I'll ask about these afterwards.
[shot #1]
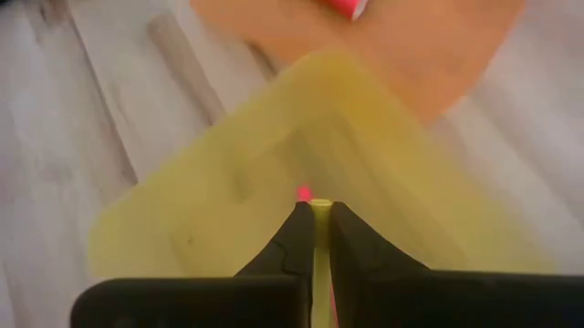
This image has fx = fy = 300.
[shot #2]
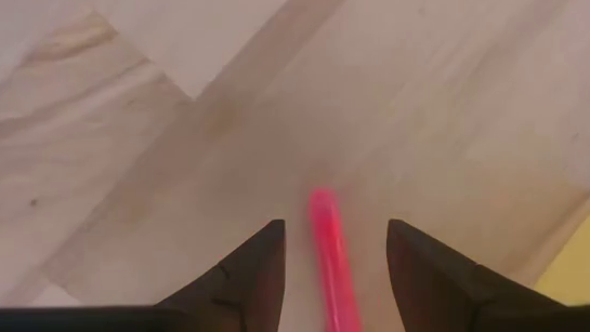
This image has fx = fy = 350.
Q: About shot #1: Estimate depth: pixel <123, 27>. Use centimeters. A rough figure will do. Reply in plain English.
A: The camera sees pixel <123, 27> at a depth of 29 cm.
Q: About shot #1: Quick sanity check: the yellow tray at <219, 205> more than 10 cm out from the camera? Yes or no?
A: Yes
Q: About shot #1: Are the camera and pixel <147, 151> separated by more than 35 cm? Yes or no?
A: No
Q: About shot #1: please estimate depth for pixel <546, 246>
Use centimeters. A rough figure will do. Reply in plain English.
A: From where the picture was taken, pixel <546, 246> is about 19 cm away.
